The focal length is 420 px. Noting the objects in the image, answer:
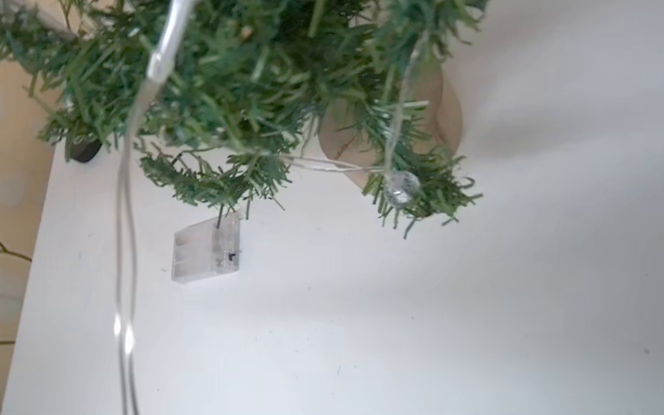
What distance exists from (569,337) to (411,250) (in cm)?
10.7

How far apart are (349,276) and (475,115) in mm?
142

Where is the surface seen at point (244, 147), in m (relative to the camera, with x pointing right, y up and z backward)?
(-0.033, 0.020, -0.156)

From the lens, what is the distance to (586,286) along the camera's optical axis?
261 mm

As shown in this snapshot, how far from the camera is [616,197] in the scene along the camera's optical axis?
27.1 cm

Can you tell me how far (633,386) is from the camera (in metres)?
0.235

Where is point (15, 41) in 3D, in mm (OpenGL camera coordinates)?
(-119, 58, -150)

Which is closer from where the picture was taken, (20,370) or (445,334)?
(445,334)

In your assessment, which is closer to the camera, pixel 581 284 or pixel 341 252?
pixel 581 284

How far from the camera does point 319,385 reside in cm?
31.4

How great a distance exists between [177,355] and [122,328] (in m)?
0.106

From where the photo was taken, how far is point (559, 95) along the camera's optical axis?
30.8 centimetres

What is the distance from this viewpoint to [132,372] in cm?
42.0

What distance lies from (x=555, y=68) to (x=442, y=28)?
190mm

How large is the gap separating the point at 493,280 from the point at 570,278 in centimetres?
4.1

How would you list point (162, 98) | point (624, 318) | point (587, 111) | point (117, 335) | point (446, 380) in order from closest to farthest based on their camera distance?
point (162, 98), point (624, 318), point (446, 380), point (587, 111), point (117, 335)

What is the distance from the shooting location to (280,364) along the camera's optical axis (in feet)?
1.105

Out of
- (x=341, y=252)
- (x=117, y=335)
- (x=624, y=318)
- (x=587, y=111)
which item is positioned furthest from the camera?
(x=117, y=335)

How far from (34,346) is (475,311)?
0.599 metres

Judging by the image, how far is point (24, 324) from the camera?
57.9 cm

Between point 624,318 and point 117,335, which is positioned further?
point 117,335

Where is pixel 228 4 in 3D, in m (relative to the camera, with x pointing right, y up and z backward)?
(-0.033, 0.058, -0.135)

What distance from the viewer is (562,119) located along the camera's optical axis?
301 mm
